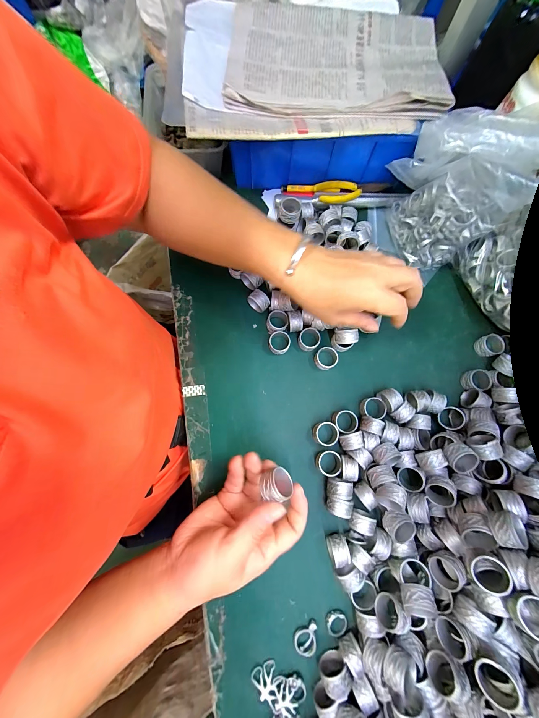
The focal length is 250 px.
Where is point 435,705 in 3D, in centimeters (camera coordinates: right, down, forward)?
(14.4, 30.1, 21.4)

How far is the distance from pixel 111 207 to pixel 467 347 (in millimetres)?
440

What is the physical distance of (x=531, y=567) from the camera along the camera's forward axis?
200mm

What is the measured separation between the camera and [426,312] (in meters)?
0.362

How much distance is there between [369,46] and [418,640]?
683mm

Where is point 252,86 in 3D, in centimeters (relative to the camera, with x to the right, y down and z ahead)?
(-2.1, -33.4, 30.2)

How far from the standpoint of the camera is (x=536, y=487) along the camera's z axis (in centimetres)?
22.6

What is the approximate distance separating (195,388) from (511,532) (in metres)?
0.336

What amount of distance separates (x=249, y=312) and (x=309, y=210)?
0.167 m

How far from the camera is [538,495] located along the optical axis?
0.224 metres

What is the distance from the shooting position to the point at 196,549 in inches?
7.85

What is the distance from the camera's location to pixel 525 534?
216mm

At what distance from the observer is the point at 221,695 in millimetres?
242

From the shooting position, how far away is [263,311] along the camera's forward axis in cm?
33.0

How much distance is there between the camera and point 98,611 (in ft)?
0.654

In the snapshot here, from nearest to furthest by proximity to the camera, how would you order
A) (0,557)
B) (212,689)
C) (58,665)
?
(0,557), (58,665), (212,689)

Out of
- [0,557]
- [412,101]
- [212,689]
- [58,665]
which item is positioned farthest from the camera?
[412,101]

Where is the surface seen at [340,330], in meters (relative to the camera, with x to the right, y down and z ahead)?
(0.085, -0.034, 0.297)

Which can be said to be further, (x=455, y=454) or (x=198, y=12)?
(x=198, y=12)

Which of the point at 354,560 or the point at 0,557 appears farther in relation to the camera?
the point at 354,560

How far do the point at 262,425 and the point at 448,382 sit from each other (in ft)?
0.837

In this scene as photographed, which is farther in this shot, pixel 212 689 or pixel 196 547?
pixel 212 689

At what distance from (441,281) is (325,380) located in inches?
9.22
